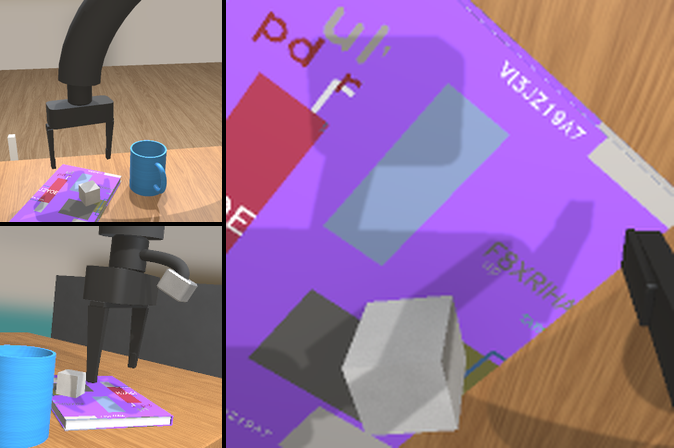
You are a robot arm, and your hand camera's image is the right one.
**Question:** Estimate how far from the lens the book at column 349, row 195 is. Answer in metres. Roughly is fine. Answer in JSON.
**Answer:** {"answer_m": 0.17}

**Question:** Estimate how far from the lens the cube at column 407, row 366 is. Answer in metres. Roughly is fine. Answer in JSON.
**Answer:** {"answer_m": 0.17}

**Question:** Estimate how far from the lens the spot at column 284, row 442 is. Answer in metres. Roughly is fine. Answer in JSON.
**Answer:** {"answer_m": 0.24}

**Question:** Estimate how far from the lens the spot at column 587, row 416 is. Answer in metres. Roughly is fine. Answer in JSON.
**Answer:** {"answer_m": 0.23}

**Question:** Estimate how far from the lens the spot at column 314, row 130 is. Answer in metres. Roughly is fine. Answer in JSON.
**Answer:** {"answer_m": 0.16}

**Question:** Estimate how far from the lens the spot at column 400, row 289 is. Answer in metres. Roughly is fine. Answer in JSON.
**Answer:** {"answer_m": 0.19}

